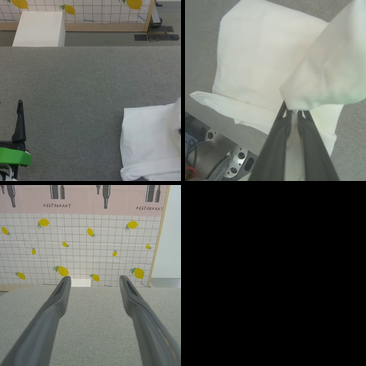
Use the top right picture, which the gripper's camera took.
1. what depth is pixel (254,81) at
I need it in m.
~0.19 m
2. what depth is the garment @ (259,50) at
I need it in m.
~0.19 m
3. what depth is pixel (233,49) at
I need it in m.
~0.19 m
4. what depth is pixel (356,111) at
I need it in m.
~0.17 m
